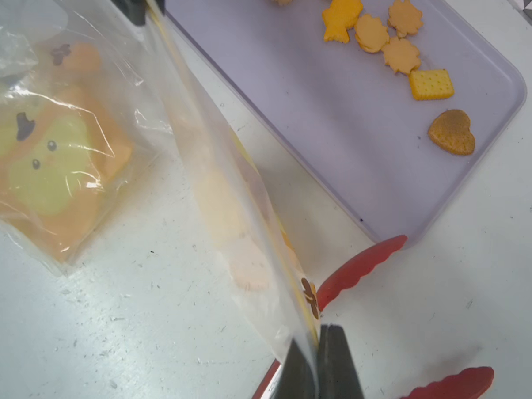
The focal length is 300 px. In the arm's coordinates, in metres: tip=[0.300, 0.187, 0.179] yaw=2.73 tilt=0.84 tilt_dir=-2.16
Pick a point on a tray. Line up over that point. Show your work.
Tray: at (313, 107)
Where the gripper would land: (307, 345)
Offset right in the image ≈ 0.046 m
Offset up in the image ≈ 0.183 m
Image right, in the arm's axes = (cos(yaw), sin(yaw)) = (cos(2.73), sin(2.73)) = (-0.916, 0.400)
Image up, in the arm's axes = (-sin(yaw), cos(yaw)) = (-0.400, -0.916)
Move = offset right × image right + offset up × image up = 0.046 × (-0.916, 0.400) + 0.183 × (-0.400, -0.916) = (-0.115, -0.149) m
New position = tip + move = (0.300, 0.187) + (-0.115, -0.149) = (0.185, 0.038) m
Distance to move = √((-0.115)² + (-0.149)²) = 0.188 m
Lined up already (within 0.02 m)? 0.188 ≥ 0.02, so no
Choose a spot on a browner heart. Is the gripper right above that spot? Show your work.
Browner heart: at (452, 132)
Where the gripper would land: (307, 345)
Offset right in the image ≈ 0.194 m
Offset up in the image ≈ 0.163 m
Image right, in the arm's axes = (cos(yaw), sin(yaw)) = (cos(2.73), sin(2.73)) = (-0.916, 0.400)
Image up, in the arm's axes = (-sin(yaw), cos(yaw)) = (-0.400, -0.916)
Move = offset right × image right + offset up × image up = 0.194 × (-0.916, 0.400) + 0.163 × (-0.400, -0.916) = (-0.243, -0.072) m
New position = tip + move = (0.300, 0.187) + (-0.243, -0.072) = (0.057, 0.115) m
Distance to move = √((-0.243)² + (-0.072)²) = 0.253 m
Lined up (within 0.02 m)? 0.253 ≥ 0.02, so no
